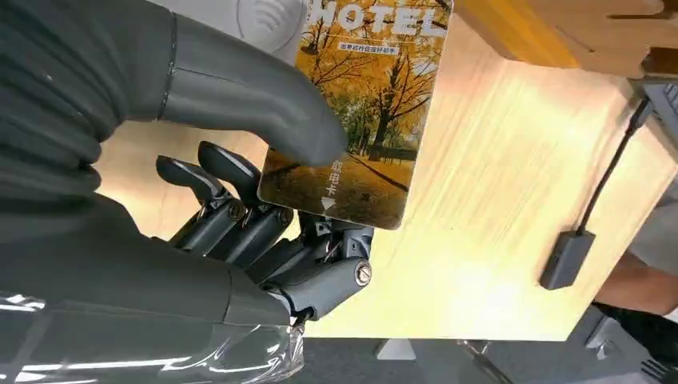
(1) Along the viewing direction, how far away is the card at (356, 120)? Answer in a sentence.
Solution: The estimated depth of the card at (356, 120) from the camera is 4.8 inches.
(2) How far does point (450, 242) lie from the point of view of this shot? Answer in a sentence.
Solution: From where the picture was taken, point (450, 242) is about 12.1 inches away.
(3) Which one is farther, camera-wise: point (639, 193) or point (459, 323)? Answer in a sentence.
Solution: In terms of distance to the camera, between point (639, 193) and point (459, 323) the larger belongs to point (639, 193).
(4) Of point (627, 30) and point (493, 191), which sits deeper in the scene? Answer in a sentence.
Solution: Comparing how far point (627, 30) and point (493, 191) are from the camera, the farther is point (493, 191).
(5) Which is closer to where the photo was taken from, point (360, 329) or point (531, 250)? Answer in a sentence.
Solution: Checking point (360, 329) against point (531, 250), the one with less depth is point (360, 329).
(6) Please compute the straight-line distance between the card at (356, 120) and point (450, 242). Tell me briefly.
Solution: Straight-line distance, the card at (356, 120) to point (450, 242): 8.6 inches.
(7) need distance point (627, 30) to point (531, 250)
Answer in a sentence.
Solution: The real-world distance between point (627, 30) and point (531, 250) is approximately 10.8 inches.
